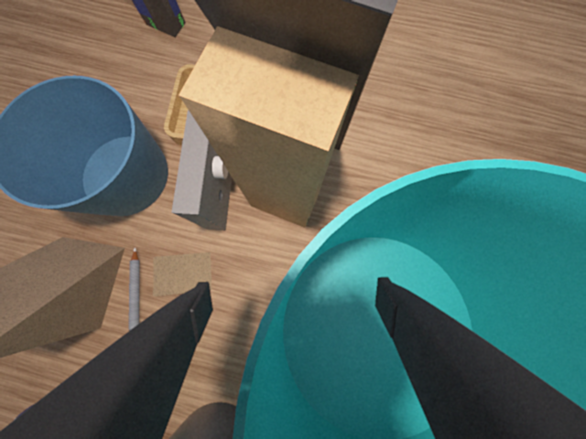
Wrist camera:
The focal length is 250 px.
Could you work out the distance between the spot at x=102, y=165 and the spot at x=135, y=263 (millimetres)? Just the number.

131

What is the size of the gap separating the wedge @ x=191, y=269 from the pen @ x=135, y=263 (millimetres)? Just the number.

19

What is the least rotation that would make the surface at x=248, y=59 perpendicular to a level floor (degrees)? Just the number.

90

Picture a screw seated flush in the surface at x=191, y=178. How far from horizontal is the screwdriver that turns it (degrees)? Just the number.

90

